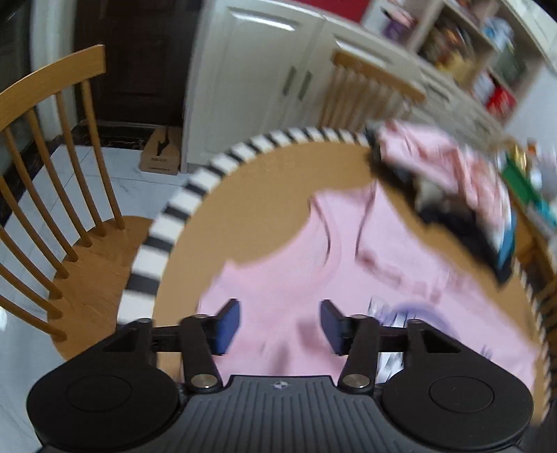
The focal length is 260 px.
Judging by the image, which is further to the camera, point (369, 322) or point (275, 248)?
point (275, 248)

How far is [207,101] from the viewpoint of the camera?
3.349ft

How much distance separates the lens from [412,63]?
86.7cm

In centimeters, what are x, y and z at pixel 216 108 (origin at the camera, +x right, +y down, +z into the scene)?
(-30.2, -59.5, 106.0)

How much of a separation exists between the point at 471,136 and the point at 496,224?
1171 millimetres

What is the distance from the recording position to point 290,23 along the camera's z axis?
75.8cm

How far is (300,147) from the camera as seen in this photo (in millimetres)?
449

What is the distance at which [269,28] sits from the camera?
2.538 ft

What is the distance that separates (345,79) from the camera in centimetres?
90.3

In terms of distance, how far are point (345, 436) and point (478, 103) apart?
161.1cm

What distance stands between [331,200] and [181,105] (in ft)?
4.839

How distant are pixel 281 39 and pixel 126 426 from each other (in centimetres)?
114.5

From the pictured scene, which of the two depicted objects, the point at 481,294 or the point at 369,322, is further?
the point at 481,294

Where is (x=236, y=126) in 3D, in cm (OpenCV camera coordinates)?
(-21.6, -53.4, 114.5)

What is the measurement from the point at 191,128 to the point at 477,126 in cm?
158.0

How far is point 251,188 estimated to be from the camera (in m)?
0.342

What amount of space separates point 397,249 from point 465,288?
0.157 metres

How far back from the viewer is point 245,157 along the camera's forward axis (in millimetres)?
380

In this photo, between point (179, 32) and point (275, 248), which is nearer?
point (275, 248)

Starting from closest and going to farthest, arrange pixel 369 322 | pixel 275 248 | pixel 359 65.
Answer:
pixel 369 322 < pixel 275 248 < pixel 359 65

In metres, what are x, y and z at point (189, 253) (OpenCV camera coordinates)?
(-0.095, 0.015, 0.255)

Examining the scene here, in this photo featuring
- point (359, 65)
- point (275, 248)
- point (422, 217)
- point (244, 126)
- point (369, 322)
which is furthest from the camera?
point (244, 126)

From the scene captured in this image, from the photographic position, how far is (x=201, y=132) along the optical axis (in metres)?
1.150
